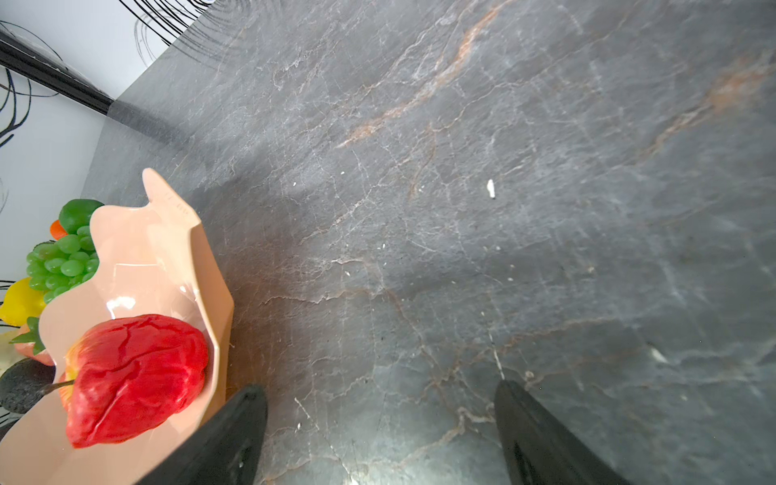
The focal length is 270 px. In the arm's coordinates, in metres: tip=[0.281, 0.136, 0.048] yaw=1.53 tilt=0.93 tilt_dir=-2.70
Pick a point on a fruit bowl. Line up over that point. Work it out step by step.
Fruit bowl: at (157, 273)
Going straight down, the gripper lands at: (421, 381)
Gap right in the image ≈ -0.234 m
Gap up in the image ≈ 0.069 m
Image right, in the arm's axes = (cos(yaw), sin(yaw)) = (cos(1.53), sin(1.53)) = (0.041, 0.999)
Image up, in the arm's axes = (-sin(yaw), cos(yaw)) = (-0.999, 0.041)
Move = gap right · image right + gap up · image up = -0.234 · (0.041, 0.999) + 0.069 · (-0.999, 0.041) = (-0.079, -0.231) m
Goal = tip + move = (0.281, 0.136) + (-0.079, -0.231) = (0.202, -0.095) m
Length of the move = √((-0.079)² + (-0.231)²) = 0.244 m
Already lined up (within 0.02 m)? 0.244 ≥ 0.02, so no
